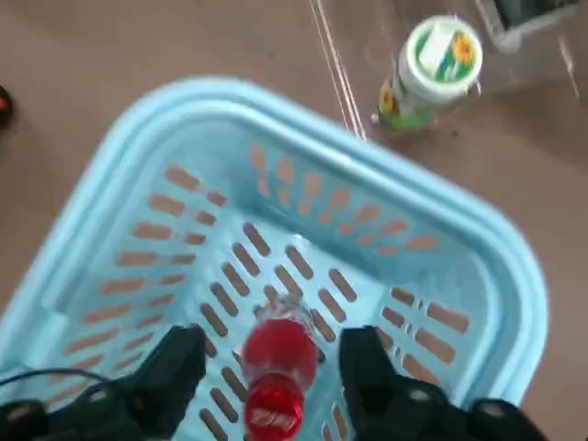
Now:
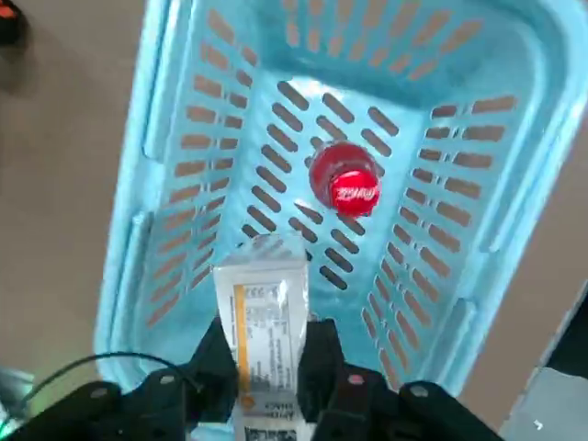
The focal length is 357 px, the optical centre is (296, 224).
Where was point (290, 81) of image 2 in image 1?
[257, 225]
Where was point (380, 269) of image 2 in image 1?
out of view
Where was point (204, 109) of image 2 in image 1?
[142, 251]
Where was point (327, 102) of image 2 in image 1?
[289, 254]
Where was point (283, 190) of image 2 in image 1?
[223, 334]
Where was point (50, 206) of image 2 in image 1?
out of view
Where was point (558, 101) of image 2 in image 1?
[509, 347]
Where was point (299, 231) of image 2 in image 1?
[230, 385]
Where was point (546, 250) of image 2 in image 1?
out of view
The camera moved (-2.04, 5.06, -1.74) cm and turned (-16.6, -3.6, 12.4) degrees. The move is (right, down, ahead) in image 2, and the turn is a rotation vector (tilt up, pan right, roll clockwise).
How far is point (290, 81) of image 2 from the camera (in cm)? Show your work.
Same point in image 1: (257, 225)
Lens distortion: small
Corrected for the turn = (257, 225) rotated by (16.6, 3.6, -12.4) degrees = (268, 126)
Disparity in y = 126 - 81 = 45 px
Pixels from centre = 126 - 224 = -98 px
Depth = (focal length × move down - pixels from centre × move ahead) / disparity = (357 × 5.06 - (-98) × (-1.74)) / 45 = (1806.42 - 170.52) / 45 = 1635.9 / 45 = 36.4 cm
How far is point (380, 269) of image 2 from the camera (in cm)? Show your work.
Same point in image 1: out of view, so can't triangulate
Depth by eye ≈ 36.9 cm
